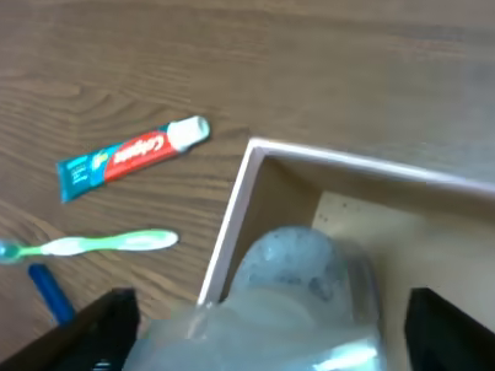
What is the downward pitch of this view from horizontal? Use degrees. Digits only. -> 62
